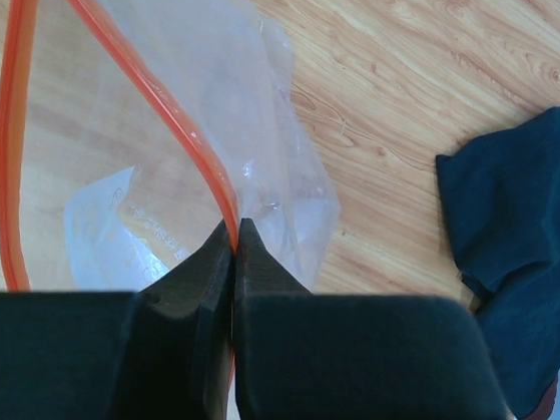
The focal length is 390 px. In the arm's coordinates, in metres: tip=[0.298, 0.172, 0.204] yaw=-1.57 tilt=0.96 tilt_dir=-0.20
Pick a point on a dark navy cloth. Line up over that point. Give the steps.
Dark navy cloth: at (508, 186)
Going straight down, the gripper lands at: (183, 214)
Error right in the image ≈ 0.302 m
Error up in the image ≈ 0.027 m
Image right, in the arm's axes = (cos(yaw), sin(yaw)) = (cos(-1.57), sin(-1.57)) = (0.001, -1.000)
Image up, in the arm's axes = (-sin(yaw), cos(yaw)) = (1.000, 0.001)
Move = error right · image right + error up · image up = 0.302 · (0.001, -1.000) + 0.027 · (1.000, 0.001) = (0.027, -0.302) m
Target = tip + move = (0.298, 0.172) + (0.027, -0.302) = (0.325, -0.130) m
Length of the move = √(0.027² + (-0.302)²) = 0.303 m
Lined up to begin with (within 0.02 m)? 0.303 ≥ 0.02, so no
